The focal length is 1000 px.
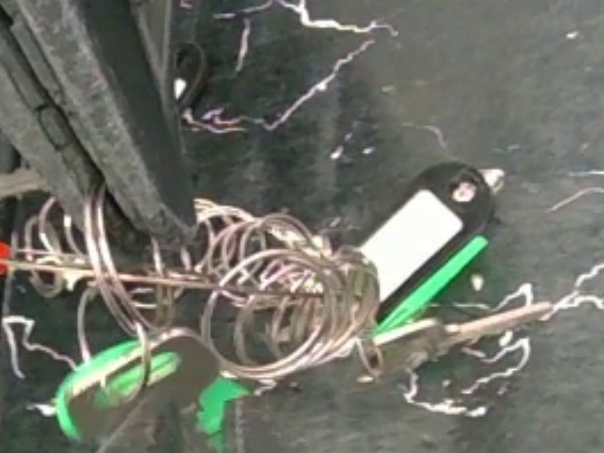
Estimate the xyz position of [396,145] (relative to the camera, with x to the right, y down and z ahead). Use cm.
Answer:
(2.4, -2.1, 26.2)

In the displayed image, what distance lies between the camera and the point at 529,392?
22.8cm

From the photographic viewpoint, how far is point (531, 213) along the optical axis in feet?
0.797

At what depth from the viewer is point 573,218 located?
23.9 centimetres

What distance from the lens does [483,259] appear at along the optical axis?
0.243 m

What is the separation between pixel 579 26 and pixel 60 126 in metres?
0.162

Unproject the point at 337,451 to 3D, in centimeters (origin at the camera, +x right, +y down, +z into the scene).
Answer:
(0.8, 5.5, 23.8)

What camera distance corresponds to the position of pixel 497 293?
0.783 feet

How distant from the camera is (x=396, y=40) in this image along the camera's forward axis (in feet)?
0.896

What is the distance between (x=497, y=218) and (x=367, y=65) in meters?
0.059

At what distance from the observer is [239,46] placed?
0.955 feet

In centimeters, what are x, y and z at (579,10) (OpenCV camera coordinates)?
(7.0, -5.4, 25.8)

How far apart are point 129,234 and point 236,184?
0.433 feet

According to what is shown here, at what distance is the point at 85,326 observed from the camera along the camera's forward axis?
10.84 inches

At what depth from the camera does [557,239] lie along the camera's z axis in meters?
0.238

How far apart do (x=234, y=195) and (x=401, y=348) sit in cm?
6.6
